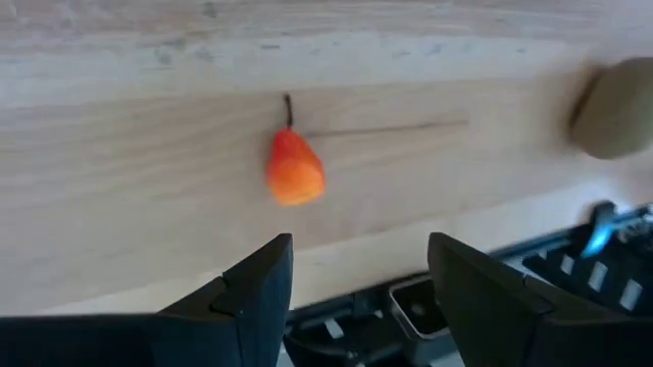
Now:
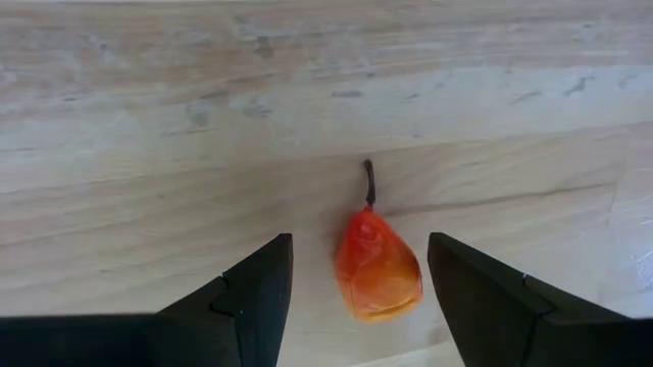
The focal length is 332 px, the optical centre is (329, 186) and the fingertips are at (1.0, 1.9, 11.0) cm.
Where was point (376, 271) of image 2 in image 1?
[295, 173]
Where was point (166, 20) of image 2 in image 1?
out of view
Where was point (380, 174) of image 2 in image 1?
[296, 106]
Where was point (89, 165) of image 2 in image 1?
[82, 90]
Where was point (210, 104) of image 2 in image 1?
[172, 49]
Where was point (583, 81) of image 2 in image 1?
[438, 46]
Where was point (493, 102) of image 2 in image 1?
[374, 58]
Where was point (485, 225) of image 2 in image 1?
[375, 148]
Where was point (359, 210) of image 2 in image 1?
[282, 131]
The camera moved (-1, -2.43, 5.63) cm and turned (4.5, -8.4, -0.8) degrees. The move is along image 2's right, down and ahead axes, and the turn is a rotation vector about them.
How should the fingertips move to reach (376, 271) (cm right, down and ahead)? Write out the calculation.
In image 1: (295, 173)
Lens distortion: small
With the camera's turn undone = (295, 173) rotated by (-4.5, 8.4, 0.8) degrees = (344, 199)
Disparity in y = 199 - 271 = -72 px
Pixels from centre = 199 - 186 = 13 px
Depth = (focal length * move down - pixels from centre * move ahead) / disparity = (332 * (-2.43) - 13 * 5.63) / (-72) = (-806.76 - 73.19) / (-72) = -879.95 / (-72) = 12.2 cm
Right of the camera = (x - centre x) * depth / focal length = (376 - 329) * 12.2 / 332 = 1.7 cm
Down from the camera = (y - centre y) * depth / focal length = (271 - 186) * 12.2 / 332 = 3.1 cm
From the fingertips = (right, down, depth) - fingertips = (1.7, 3.1, 12.2) - (1.0, 1.9, 11.0) = (0.7, 1.2, 1.2) cm
Between the fingers? maybe
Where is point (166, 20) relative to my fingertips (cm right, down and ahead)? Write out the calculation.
In image 1: out of view, so can't triangulate
Estimated depth ≈ 9.3 cm
Right of the camera = (x - centre x) * depth / focal length = (166 - 329) * 9.3 / 332 = -4.6 cm
Down from the camera = (y - centre y) * depth / focal length = (20 - 186) * 9.3 / 332 = -4.7 cm
From the fingertips = (right, down, depth) - fingertips = (-4.6, -4.7, 9.3) - (1.0, 1.9, 11.0) = (-5.6, -6.6, -1.7) cm
Between the fingers? no
